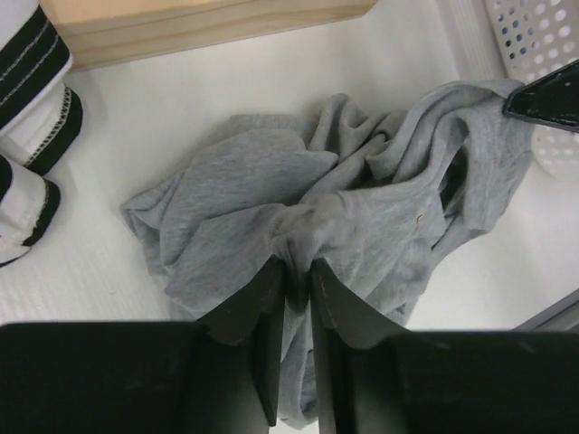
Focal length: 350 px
Q: how far till the fingertips are even with the white perforated plastic basket seen at (536, 31)
A: 8.2 in.
Q: How far in front of the tool tip does the fabric seen at (378, 193) sit along the tool axis, ignoring sideways offset?
A: 1.6 in.
Q: left/right distance from the fingertips to the white perforated plastic basket seen at (536, 31)
A: Right: 7.3 in.
Q: Is my end effector aligned on the fabric seen at (378, 193) inside 0.7 in? (yes/no)
A: No.
